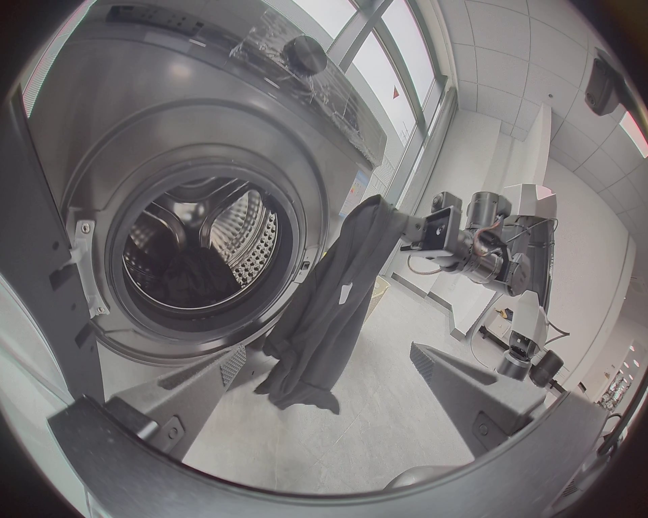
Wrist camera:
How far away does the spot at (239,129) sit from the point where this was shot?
16.9 cm

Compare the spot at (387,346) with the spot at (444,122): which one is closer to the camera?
The spot at (387,346)

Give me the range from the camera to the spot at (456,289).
222.0 cm

